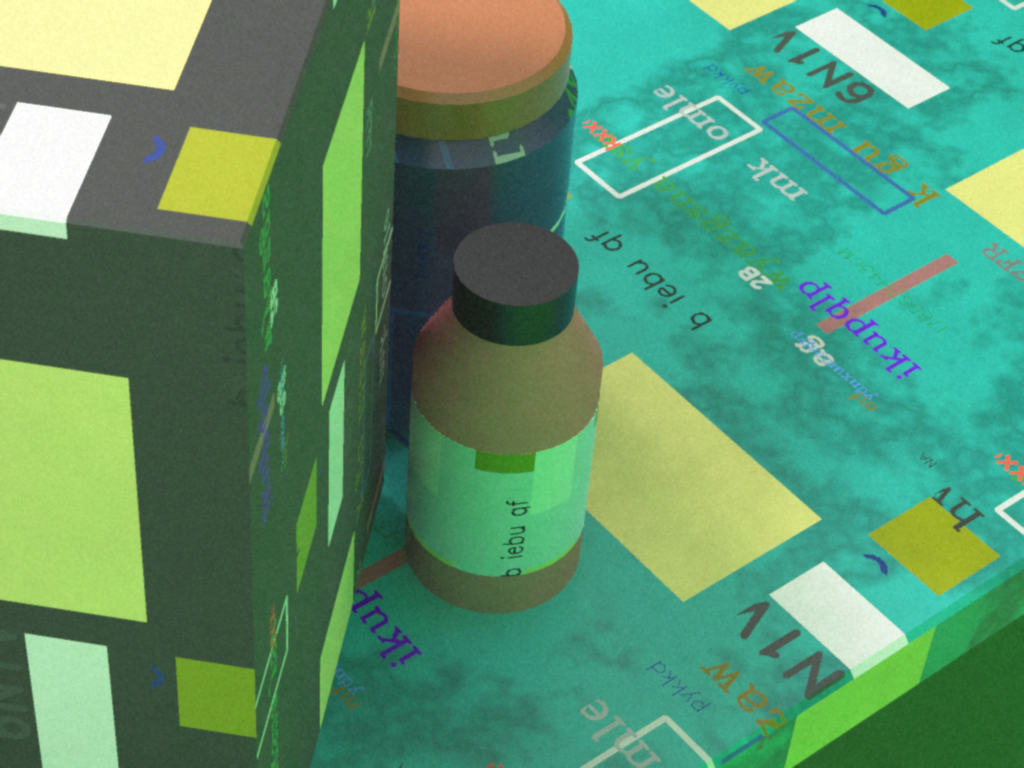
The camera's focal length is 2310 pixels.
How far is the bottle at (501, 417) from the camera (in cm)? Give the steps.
Actual size ≈ 4.6 cm
Edges: (410, 412), (595, 423)
Size in pixels = √((595 - 410)² + (423 - 412)²) = 185 px
Depth = focal length · actual size / size in pixels = 2310 · 4.6 / 185 = 57.4 cm
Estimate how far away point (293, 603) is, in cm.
49.2
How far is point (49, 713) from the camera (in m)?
0.472
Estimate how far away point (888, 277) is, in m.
0.709
